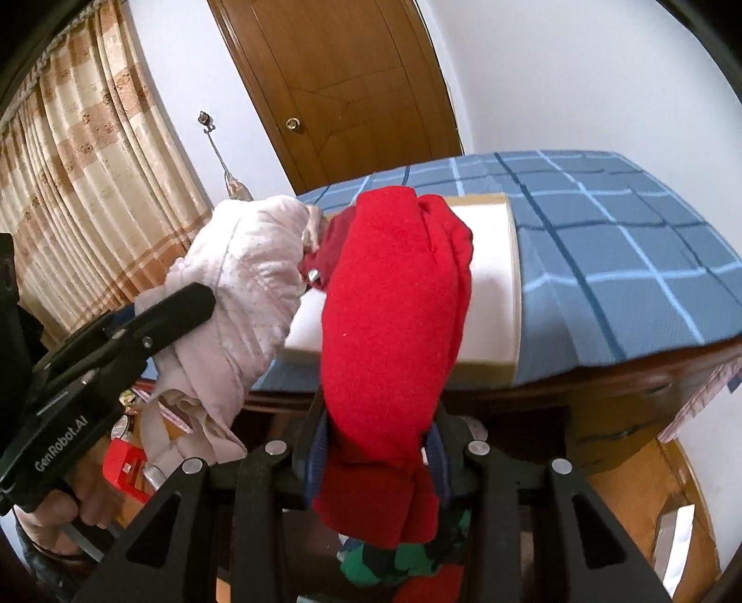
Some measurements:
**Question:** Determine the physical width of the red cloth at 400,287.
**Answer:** I'd put it at 45 millimetres.

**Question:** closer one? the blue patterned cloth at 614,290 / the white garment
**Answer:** The white garment is in front.

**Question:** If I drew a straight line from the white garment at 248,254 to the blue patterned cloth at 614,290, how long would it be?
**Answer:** It comes to 288 millimetres.

